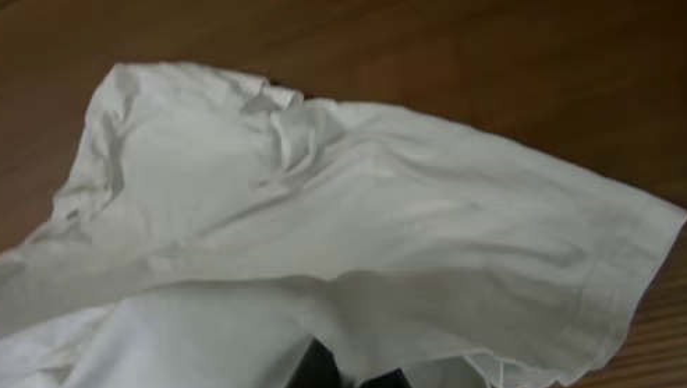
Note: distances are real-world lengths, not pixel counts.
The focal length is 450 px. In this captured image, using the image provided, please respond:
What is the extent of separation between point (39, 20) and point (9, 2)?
72mm

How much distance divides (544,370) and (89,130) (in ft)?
1.660

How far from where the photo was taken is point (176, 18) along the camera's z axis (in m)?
0.507

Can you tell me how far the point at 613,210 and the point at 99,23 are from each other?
0.585 metres

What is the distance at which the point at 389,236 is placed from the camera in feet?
1.271

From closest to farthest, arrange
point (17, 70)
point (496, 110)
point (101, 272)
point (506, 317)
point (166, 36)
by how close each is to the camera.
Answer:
point (506, 317) < point (496, 110) < point (101, 272) < point (166, 36) < point (17, 70)

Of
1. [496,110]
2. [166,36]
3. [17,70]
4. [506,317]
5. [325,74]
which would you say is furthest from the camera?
[17,70]

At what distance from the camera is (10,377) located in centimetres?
45.0

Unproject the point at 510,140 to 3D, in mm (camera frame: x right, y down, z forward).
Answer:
(140, -45, 372)

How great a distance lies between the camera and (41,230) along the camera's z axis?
1.677 ft

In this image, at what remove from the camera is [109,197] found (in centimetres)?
48.5

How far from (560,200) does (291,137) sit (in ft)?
0.782

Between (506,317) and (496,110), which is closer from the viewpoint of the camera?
(506,317)

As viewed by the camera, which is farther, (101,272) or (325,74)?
(101,272)

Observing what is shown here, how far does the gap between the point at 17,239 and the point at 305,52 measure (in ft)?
1.373

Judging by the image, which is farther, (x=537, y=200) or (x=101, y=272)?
(x=101, y=272)

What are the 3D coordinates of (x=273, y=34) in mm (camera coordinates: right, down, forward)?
(-71, -164, 462)

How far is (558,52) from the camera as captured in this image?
0.368 metres

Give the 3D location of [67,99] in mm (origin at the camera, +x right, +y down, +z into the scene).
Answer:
(-333, -114, 549)

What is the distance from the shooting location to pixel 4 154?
57.5 centimetres

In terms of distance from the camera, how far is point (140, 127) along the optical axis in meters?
0.492

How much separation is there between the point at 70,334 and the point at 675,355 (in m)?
0.519

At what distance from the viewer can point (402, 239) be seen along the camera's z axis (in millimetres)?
384
